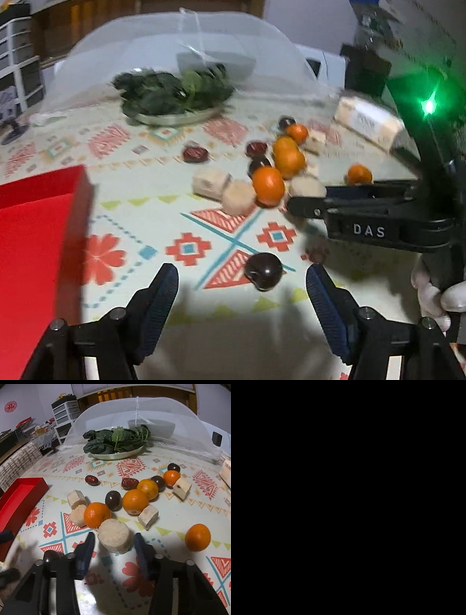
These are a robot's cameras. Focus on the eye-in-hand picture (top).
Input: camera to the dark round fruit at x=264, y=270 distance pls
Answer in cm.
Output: 14.8 cm from the camera.
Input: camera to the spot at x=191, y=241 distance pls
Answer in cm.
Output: 18.6 cm from the camera.
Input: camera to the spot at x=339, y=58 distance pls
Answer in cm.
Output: 91.5 cm from the camera.
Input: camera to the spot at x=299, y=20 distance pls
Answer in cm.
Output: 118.0 cm from the camera.
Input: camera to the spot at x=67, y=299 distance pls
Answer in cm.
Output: 11.1 cm from the camera.
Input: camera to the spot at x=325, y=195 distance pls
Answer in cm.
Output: 21.2 cm from the camera.
